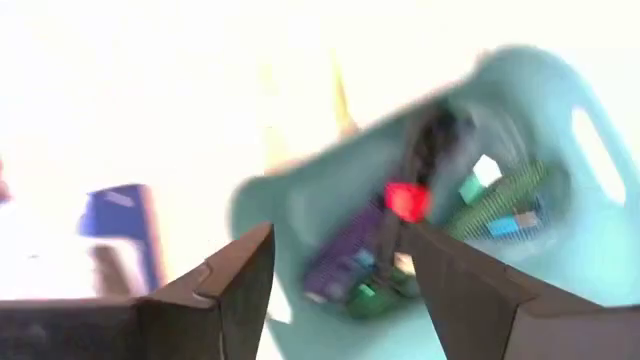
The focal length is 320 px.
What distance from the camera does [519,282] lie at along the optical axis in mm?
67

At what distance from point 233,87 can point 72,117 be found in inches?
6.98

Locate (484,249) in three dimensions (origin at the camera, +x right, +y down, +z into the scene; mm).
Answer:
(111, 46, 220)

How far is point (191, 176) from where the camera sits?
0.288 m

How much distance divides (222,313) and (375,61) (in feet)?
0.709

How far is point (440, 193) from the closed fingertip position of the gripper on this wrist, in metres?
0.132

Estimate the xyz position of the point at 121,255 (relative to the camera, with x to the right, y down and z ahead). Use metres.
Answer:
(-0.165, 0.060, 0.264)

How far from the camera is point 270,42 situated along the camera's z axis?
0.254m

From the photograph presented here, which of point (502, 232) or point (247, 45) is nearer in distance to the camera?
point (502, 232)

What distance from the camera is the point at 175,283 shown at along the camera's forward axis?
0.213ft

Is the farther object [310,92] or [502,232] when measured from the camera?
[310,92]

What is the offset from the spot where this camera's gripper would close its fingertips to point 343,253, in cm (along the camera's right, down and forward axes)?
(0.6, 3.3, 12.9)

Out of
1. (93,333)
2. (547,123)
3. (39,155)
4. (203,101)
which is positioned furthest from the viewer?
(39,155)

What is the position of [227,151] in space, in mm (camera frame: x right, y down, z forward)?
(-81, -26, 276)

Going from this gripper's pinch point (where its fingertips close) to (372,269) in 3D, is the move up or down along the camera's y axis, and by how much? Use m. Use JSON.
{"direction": "down", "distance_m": 0.043}

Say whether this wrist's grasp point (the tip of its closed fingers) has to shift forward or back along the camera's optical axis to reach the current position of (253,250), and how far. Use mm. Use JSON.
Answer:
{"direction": "back", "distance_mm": 29}

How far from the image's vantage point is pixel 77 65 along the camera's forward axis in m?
0.304

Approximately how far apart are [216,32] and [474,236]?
25.3 centimetres

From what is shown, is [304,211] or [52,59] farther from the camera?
[52,59]

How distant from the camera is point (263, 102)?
0.860 ft

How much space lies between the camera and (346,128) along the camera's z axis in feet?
0.811

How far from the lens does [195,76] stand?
27.5 cm

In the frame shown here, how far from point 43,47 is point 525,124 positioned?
427 mm

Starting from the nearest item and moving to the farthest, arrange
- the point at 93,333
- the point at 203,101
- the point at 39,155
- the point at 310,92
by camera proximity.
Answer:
1. the point at 93,333
2. the point at 310,92
3. the point at 203,101
4. the point at 39,155

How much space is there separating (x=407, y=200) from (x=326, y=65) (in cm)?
11.8

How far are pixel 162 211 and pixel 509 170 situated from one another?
0.285m

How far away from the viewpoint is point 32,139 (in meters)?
0.328
